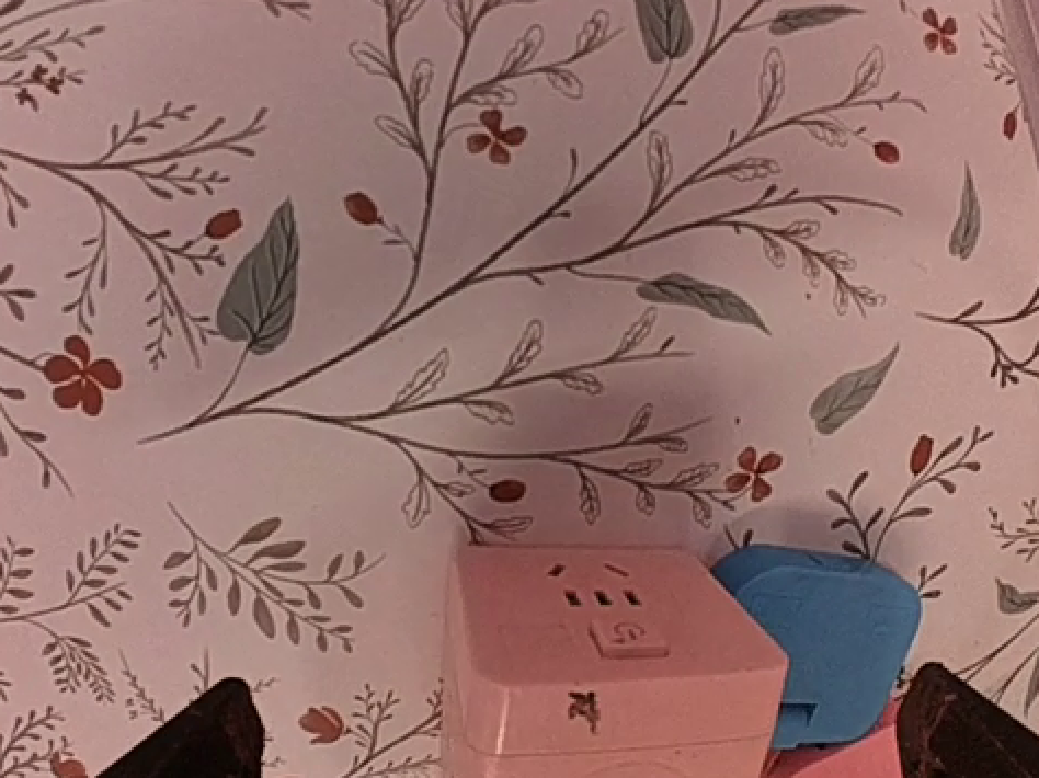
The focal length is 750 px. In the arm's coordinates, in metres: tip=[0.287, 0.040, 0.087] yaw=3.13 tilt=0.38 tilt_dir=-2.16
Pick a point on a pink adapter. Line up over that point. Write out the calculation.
Pink adapter: pixel (614, 689)
Spot straight below the gripper: (505, 533)
Gap right in the picture ~ 0.010 m
Gap up in the picture ~ -0.009 m
Picture right, in the arm's axes = (cos(yaw), sin(yaw)) = (cos(3.13), sin(3.13)) = (-1.000, 0.012)
Picture up, in the arm's axes = (-sin(yaw), cos(yaw)) = (-0.012, -1.000)
Move = gap right * picture right + gap up * picture up = 0.010 * (-1.000, 0.012) + (-0.009) * (-0.012, -1.000) = (-0.010, 0.009) m
New position = tip + move = (0.287, 0.040) + (-0.010, 0.009) = (0.277, 0.049) m
Length of the move = sqrt((-0.010)**2 + 0.009**2) = 0.013 m
Lined up before the move (within 0.02 m)? 0.013 < 0.02, so yes
